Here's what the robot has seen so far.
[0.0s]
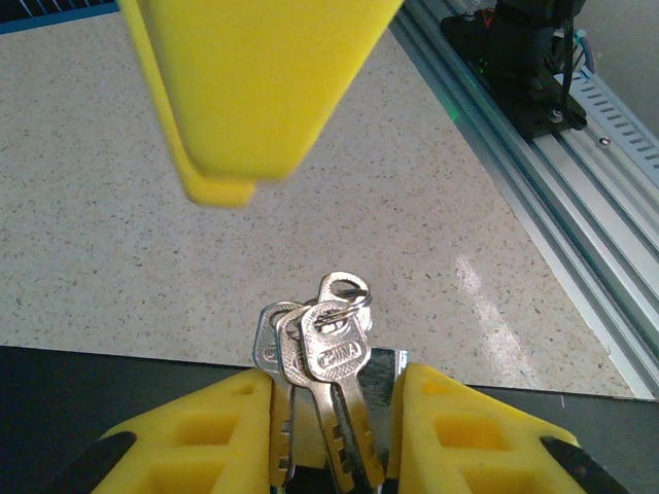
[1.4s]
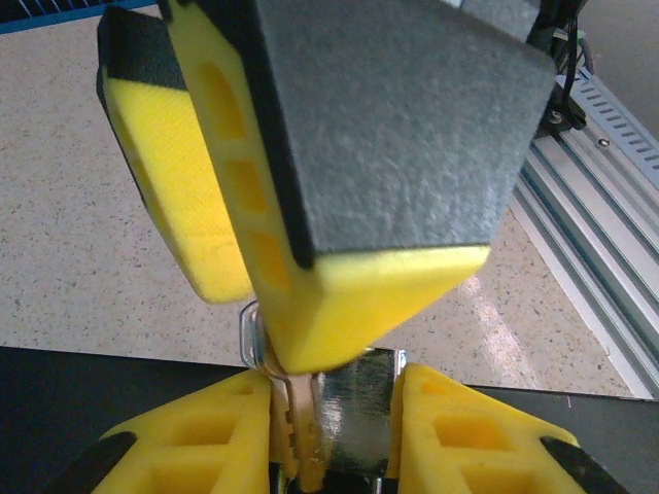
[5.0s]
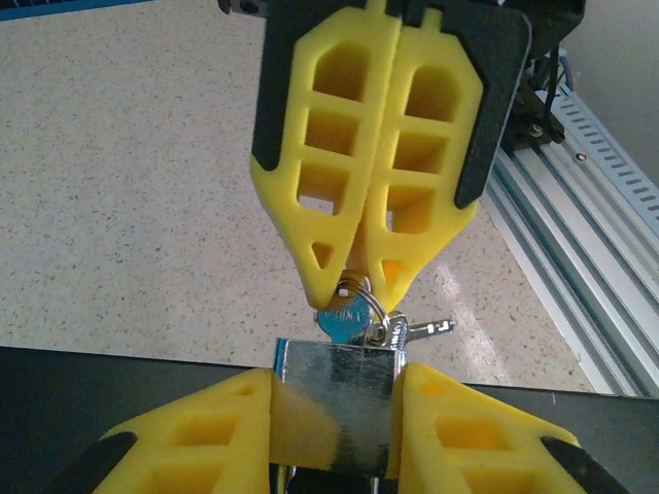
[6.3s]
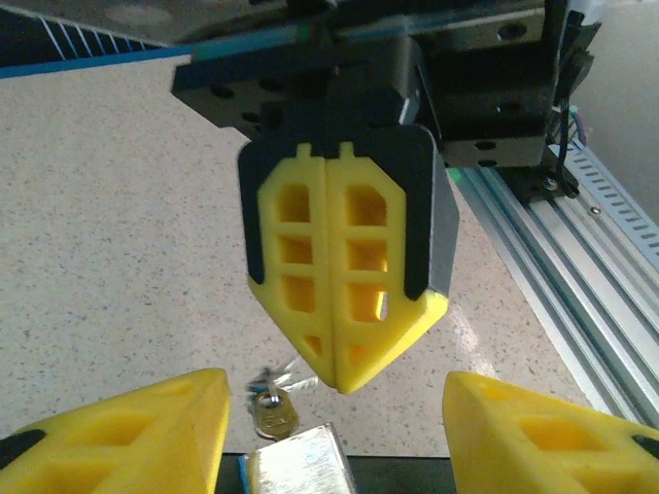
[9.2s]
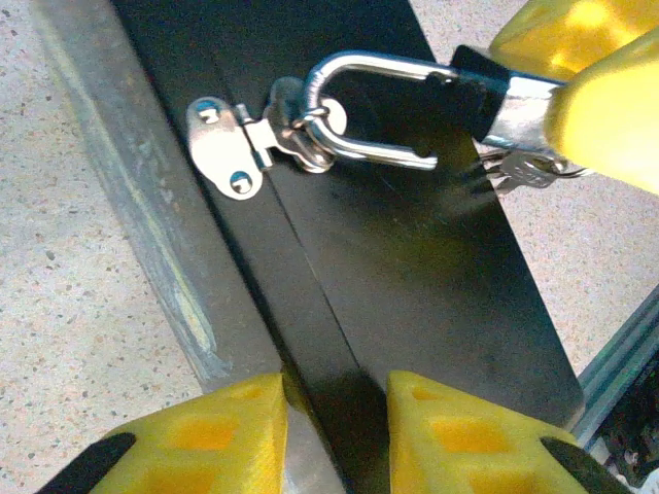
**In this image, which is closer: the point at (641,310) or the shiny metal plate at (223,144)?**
the shiny metal plate at (223,144)

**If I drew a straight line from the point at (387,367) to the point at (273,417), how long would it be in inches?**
approximately 1.3 inches

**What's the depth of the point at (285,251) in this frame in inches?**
approximately 3.6 inches

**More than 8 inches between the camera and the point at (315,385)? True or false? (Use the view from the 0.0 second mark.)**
false

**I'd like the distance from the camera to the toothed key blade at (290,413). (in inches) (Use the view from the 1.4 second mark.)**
approximately 3.2 inches

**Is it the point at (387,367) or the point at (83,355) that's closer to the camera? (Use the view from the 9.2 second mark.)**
the point at (387,367)

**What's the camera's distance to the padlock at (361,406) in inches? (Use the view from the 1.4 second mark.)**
approximately 3.3 inches

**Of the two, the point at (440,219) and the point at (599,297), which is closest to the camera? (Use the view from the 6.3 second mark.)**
the point at (440,219)

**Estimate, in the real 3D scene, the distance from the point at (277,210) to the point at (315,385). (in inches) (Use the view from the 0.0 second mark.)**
approximately 11.2 inches

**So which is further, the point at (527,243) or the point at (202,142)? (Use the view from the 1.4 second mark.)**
the point at (527,243)

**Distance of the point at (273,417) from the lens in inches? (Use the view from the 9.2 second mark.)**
approximately 2.9 inches

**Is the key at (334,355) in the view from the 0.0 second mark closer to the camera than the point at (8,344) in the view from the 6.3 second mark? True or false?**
true

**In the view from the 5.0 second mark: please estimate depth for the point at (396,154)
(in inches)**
approximately 3.5 inches

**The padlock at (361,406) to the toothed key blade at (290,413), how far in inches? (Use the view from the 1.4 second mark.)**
approximately 0.6 inches

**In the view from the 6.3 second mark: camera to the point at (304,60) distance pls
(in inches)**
approximately 3.9 inches

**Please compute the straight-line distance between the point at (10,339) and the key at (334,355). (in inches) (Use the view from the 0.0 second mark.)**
approximately 13.1 inches

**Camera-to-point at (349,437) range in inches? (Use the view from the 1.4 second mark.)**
approximately 3.2 inches

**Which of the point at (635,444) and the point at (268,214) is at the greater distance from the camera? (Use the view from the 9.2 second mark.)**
the point at (635,444)

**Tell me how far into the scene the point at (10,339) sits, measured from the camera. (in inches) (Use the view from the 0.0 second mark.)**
approximately 12.0 inches

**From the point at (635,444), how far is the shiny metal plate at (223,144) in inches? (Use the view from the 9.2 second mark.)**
approximately 20.1 inches

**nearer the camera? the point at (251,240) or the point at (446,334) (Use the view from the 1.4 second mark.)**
the point at (251,240)

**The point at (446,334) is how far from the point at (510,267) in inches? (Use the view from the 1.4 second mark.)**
approximately 3.2 inches

